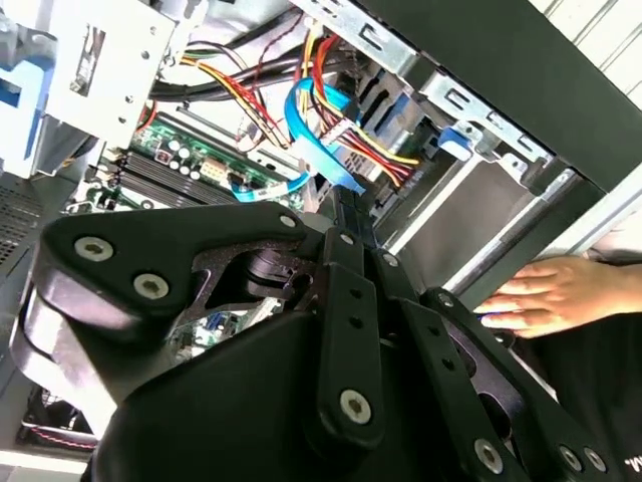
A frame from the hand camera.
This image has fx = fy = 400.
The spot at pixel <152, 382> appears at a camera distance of 6.2 cm.
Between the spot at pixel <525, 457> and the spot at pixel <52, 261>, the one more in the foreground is the spot at pixel <52, 261>.
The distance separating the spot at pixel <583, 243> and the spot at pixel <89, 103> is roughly 51.3 cm.
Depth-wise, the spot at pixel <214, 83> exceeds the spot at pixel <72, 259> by 20.2 cm.
